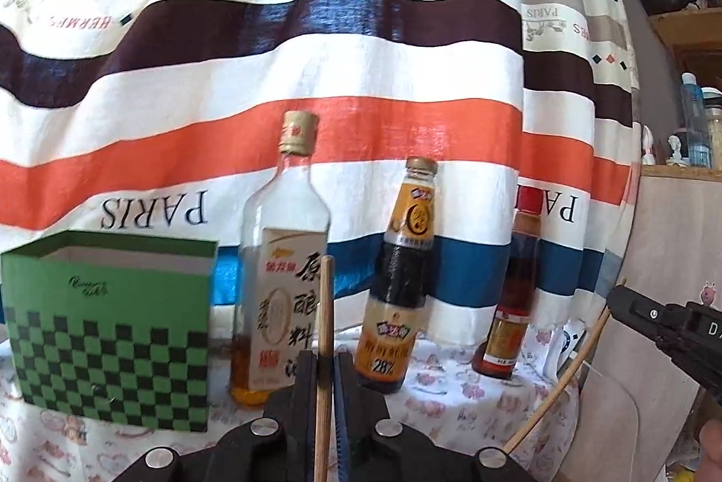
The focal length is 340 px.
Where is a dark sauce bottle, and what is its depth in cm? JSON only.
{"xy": [399, 280], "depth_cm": 32.2}
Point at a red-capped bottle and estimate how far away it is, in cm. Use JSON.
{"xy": [514, 302], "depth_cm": 37.8}
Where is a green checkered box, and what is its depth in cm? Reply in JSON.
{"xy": [110, 329], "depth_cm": 19.9}
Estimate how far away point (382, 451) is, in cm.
7.3
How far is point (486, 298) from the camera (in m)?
0.312
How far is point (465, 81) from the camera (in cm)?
27.2
